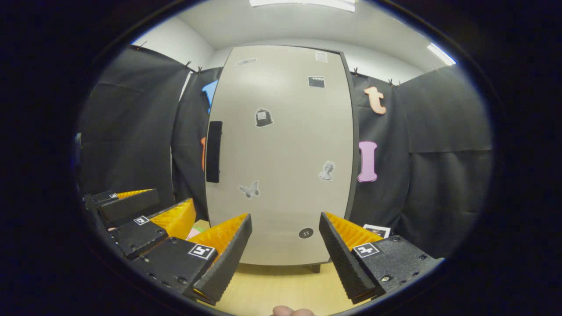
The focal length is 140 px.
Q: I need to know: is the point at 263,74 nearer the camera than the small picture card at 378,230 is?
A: Yes
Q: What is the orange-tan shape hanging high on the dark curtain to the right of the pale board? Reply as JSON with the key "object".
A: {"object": "letter t"}
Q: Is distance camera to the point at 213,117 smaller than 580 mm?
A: Yes
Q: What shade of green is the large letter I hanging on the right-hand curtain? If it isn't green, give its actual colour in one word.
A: Pink
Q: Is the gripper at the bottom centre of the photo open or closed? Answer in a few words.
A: It is open.
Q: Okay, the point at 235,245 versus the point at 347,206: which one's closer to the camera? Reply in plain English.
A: Looks like the point at 235,245.
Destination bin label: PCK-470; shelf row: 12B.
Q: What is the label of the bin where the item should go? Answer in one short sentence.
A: The item should go in the bin labelled PCK-470.
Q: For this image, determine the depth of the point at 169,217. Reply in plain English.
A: Roughly 87 mm from the viewpoint.
